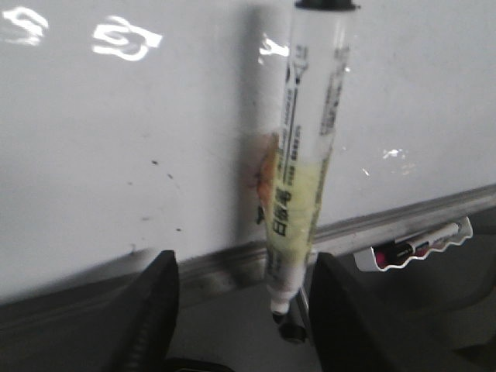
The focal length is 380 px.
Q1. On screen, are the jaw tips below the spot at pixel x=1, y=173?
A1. Yes.

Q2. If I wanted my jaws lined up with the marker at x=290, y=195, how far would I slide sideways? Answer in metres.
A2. Looks like 0.016 metres to the right.

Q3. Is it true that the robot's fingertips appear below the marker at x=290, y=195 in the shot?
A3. Yes.

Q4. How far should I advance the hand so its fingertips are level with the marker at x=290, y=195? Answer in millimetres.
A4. 27 millimetres from the fingertips.

